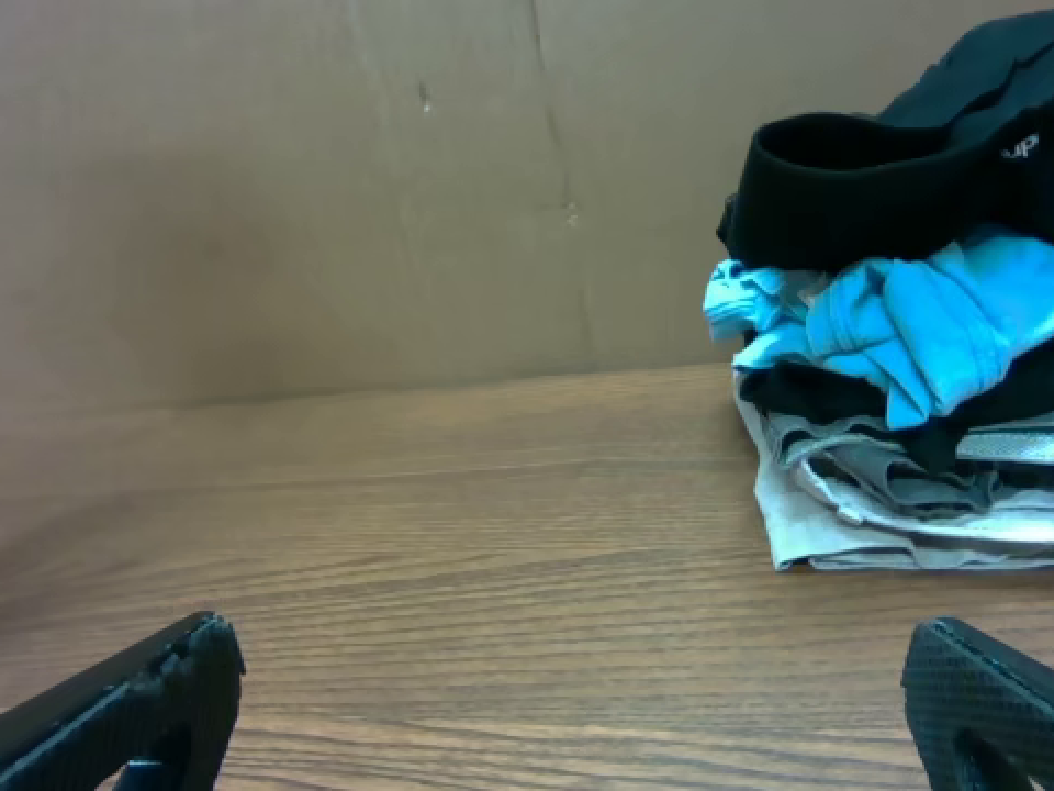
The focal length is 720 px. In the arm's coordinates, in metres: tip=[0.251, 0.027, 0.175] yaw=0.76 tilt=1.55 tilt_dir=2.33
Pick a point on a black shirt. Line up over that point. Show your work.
Black shirt: pixel (929, 161)
Where the gripper would land: below the image
Offset right in the image ≈ 0.147 m
Offset up in the image ≈ 0.229 m
Image right, in the arm's axes = (cos(yaw), sin(yaw)) = (cos(0.76), sin(0.76)) = (0.725, 0.689)
Image up, in the arm's axes = (-sin(yaw), cos(yaw)) = (-0.689, 0.725)
Move = offset right * image right + offset up * image up = 0.147 * (0.725, 0.689) + 0.229 * (-0.689, 0.725) = (-0.051, 0.267) m
New position = tip + move = (0.251, 0.027) + (-0.051, 0.267) = (0.200, 0.294) m
Distance to move = sqrt((-0.051)^2 + 0.267^2) = 0.272 m
Lined up to begin with (within 0.02 m)? 0.272 >= 0.02, so no
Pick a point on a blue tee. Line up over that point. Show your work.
Blue tee: pixel (929, 297)
Where the gripper would land: below the image
Offset right in the image ≈ 0.156 m
Offset up in the image ≈ 0.241 m
Image right, in the arm's axes = (cos(yaw), sin(yaw)) = (cos(0.76), sin(0.76)) = (0.725, 0.689)
Image up, in the arm's axes = (-sin(yaw), cos(yaw)) = (-0.689, 0.725)
Move = offset right * image right + offset up * image up = 0.156 * (0.725, 0.689) + 0.241 * (-0.689, 0.725) = (-0.053, 0.282) m
New position = tip + move = (0.251, 0.027) + (-0.053, 0.282) = (0.198, 0.309) m
Distance to move = sqrt((-0.053)^2 + 0.282^2) = 0.287 m
Lined up to begin with (within 0.02 m)? 0.287 >= 0.02, so no
